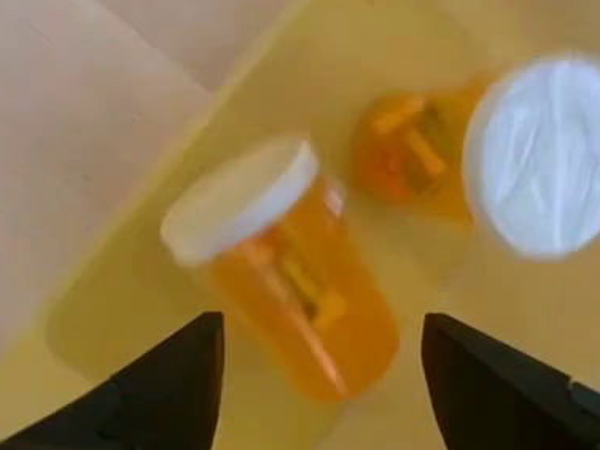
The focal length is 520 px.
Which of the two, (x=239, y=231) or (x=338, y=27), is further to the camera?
(x=338, y=27)

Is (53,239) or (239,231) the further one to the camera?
(53,239)

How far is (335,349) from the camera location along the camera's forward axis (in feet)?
0.426

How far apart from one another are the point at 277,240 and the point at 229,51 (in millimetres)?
66

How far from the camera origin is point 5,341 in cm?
14.5

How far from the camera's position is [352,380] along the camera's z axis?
0.134m

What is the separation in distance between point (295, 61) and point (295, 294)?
76 millimetres

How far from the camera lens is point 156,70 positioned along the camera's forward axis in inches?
5.73

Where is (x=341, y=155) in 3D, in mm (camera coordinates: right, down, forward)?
(13, -23, 169)

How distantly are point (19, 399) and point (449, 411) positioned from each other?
126 mm

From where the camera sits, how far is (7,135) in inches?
5.34

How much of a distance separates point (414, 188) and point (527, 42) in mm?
73

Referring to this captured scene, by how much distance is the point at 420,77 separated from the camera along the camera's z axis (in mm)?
174

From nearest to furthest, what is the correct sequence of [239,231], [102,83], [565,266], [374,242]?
[239,231] → [102,83] → [374,242] → [565,266]

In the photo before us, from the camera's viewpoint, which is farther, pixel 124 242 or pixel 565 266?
pixel 565 266

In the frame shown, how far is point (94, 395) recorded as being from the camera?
2.55 inches

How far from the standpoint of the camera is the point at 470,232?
193 millimetres

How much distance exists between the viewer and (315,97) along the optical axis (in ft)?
0.534

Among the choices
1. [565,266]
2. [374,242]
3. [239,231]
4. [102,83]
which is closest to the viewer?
[239,231]

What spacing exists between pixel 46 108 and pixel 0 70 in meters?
0.014

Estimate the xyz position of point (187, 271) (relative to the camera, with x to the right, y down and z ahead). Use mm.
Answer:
(-36, 14, 159)

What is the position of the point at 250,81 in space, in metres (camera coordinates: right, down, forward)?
(-0.015, -0.043, 0.155)
